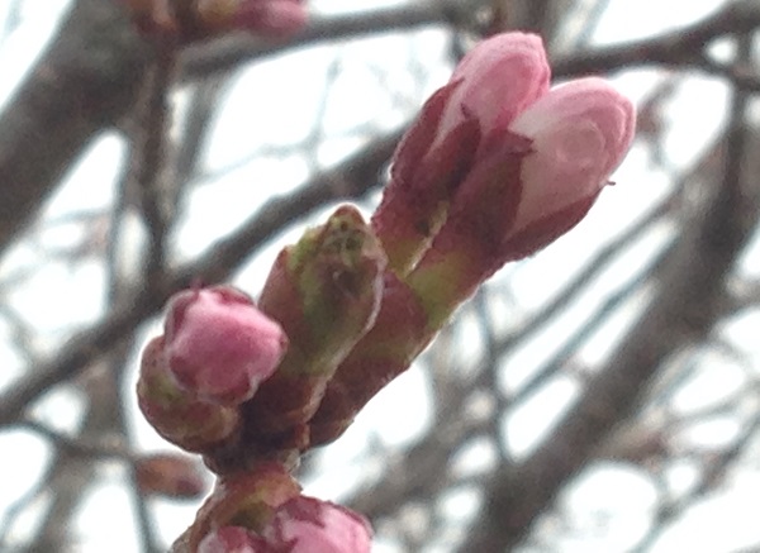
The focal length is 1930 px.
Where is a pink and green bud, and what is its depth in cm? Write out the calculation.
Location: (525, 189)
Endpoints: (421, 300), (616, 93)
Apparent size = sqrt((616 - 421)**2 + (300 - 93)**2) = 284 px
Physical size ~ 1.4 cm
Distance from the camera = focal length * physical size / apparent size = 1930 * 1.4 / 284 = 9.5 cm
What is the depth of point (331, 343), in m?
0.09
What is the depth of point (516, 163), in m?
0.10
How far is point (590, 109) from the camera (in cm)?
9.8
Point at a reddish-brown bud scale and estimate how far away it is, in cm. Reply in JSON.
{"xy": [373, 361], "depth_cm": 9.4}
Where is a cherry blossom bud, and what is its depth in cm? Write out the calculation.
Location: (456, 139)
Endpoints: (385, 248), (525, 36)
Apparent size = sqrt((525 - 385)**2 + (248 - 36)**2) = 254 px
Physical size ~ 1.3 cm
Distance from the camera = focal length * physical size / apparent size = 1930 * 1.3 / 254 = 9.9 cm
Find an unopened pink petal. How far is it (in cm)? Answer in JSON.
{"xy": [571, 144], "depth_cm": 9.7}
